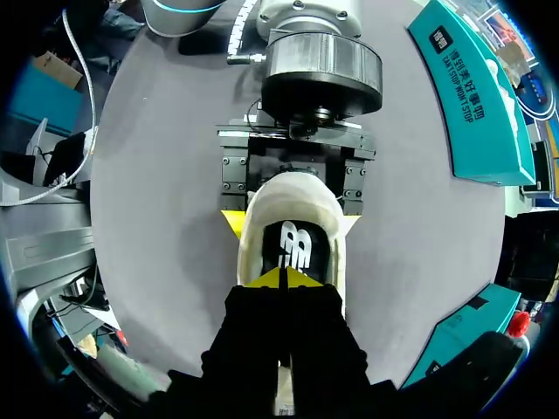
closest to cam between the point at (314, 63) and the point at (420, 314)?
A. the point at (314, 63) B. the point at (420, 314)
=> A
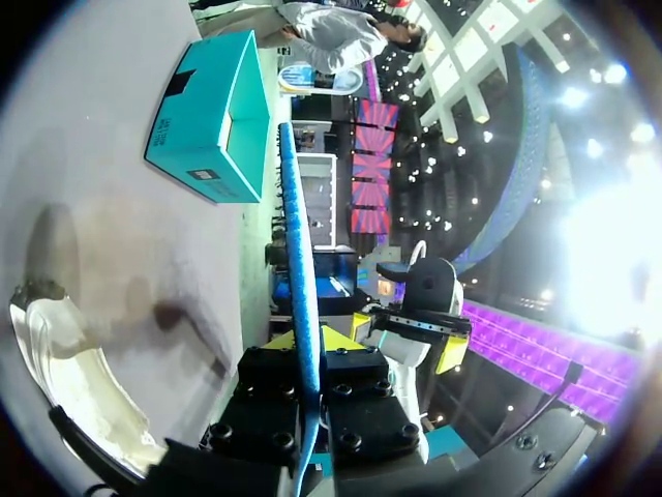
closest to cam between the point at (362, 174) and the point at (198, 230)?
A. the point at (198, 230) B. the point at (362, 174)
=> A
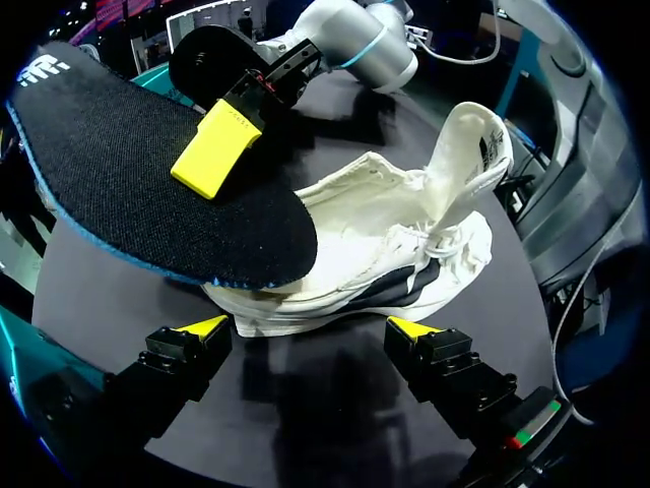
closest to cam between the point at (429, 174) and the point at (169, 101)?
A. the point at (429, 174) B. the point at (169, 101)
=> B
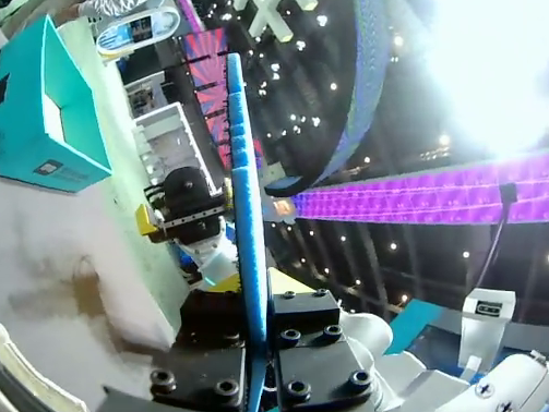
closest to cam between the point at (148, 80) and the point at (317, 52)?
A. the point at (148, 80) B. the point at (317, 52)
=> B
